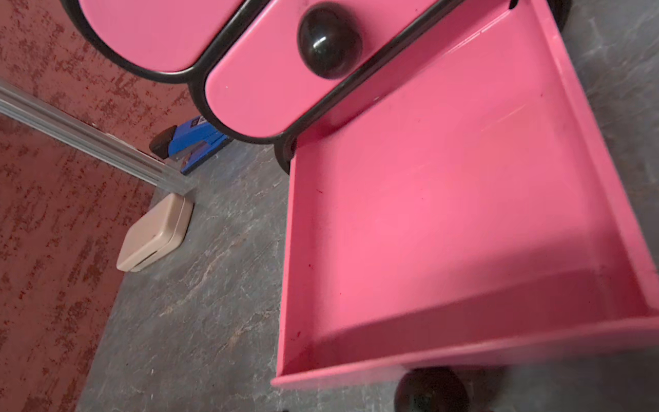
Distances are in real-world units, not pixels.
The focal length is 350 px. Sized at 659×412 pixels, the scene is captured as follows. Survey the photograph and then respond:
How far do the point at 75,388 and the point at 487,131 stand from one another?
709 mm

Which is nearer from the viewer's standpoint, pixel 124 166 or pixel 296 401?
pixel 296 401

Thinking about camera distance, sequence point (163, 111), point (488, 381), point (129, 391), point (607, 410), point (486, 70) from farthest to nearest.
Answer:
point (163, 111) > point (129, 391) > point (486, 70) > point (488, 381) > point (607, 410)

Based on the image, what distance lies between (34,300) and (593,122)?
2.458 ft

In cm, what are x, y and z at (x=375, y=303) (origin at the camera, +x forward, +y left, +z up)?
(19.2, -2.7, -5.2)

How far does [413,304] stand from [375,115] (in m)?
0.132

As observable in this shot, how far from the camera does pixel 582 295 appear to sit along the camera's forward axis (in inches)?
4.79

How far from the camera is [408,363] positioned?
128 mm

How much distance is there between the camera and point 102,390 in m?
0.482

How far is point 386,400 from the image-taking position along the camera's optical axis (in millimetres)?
174

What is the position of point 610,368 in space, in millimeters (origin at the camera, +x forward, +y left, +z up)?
(112, -104, -56)

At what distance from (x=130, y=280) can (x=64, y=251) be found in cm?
14.4

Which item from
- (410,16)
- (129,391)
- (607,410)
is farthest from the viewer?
(129,391)

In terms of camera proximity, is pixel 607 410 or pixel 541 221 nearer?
pixel 607 410

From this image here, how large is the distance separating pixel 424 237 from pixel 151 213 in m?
0.469

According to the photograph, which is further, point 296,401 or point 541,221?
point 296,401

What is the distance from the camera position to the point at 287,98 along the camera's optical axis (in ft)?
0.694

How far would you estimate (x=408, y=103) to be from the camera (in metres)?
0.232

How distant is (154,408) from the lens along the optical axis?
0.357 metres

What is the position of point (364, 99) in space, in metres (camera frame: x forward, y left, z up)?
(0.252, -0.027, 0.070)

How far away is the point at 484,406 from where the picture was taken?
13.8 cm

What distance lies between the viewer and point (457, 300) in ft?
0.521

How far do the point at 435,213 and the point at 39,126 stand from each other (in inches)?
29.31
